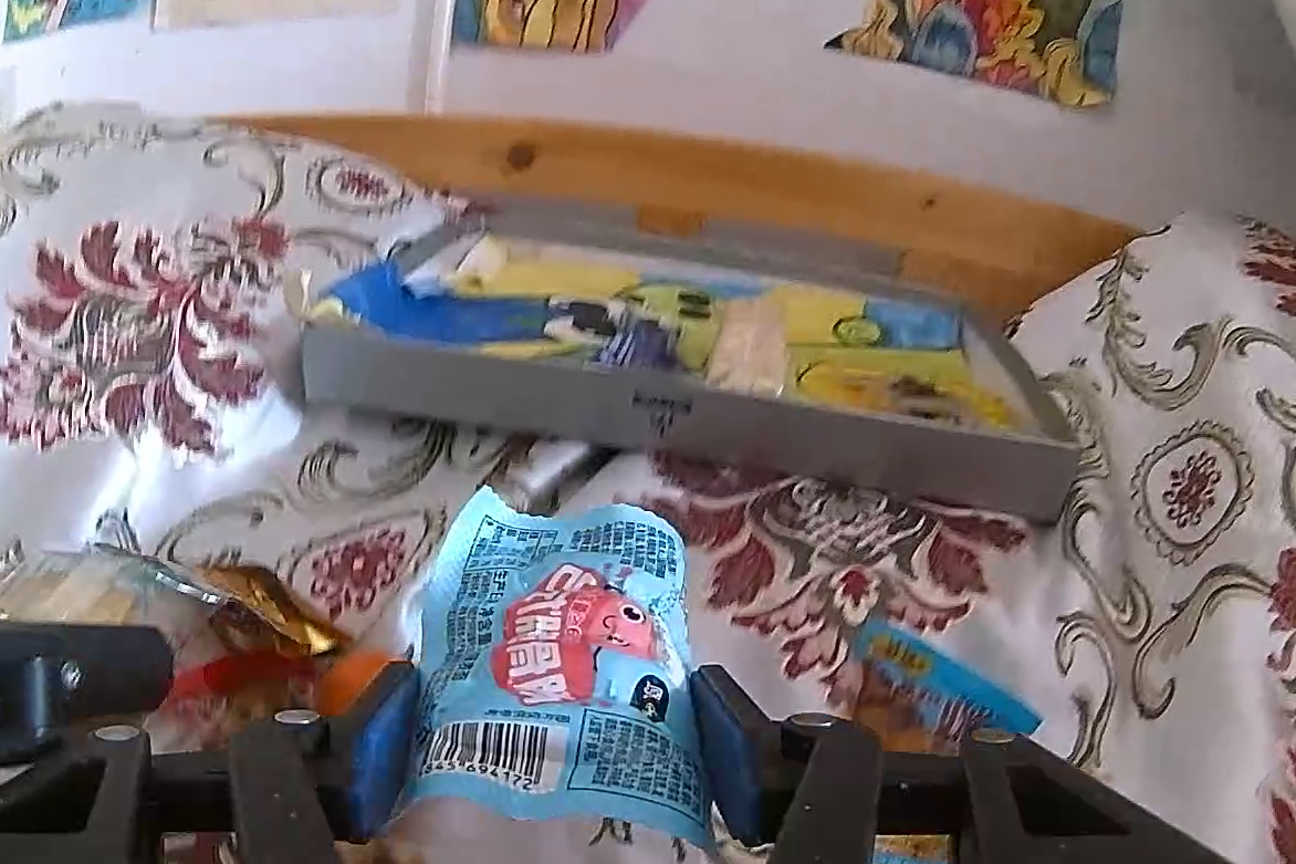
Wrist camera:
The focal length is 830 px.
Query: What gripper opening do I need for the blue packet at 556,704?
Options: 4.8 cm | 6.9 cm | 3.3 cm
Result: 4.8 cm
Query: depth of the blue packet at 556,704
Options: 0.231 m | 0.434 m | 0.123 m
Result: 0.123 m
